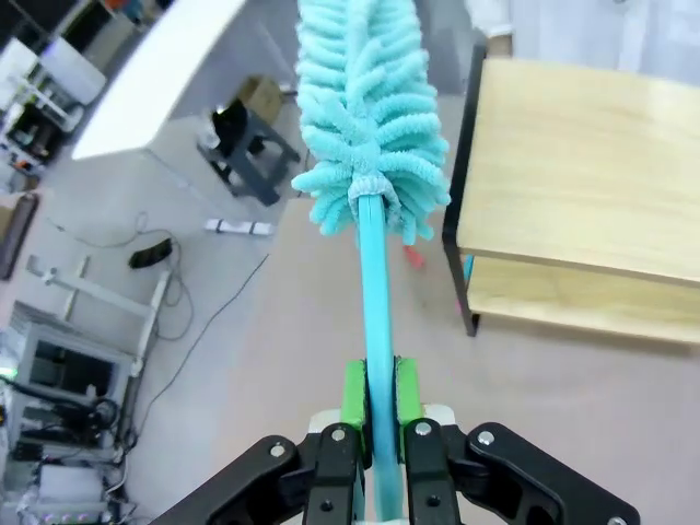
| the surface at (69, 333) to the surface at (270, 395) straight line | 148.2 centimetres |
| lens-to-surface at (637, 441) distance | 43.2 centimetres |
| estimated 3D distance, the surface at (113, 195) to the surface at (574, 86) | 311.1 centimetres |
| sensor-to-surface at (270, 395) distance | 64.9 centimetres |
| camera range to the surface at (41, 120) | 329.8 centimetres |
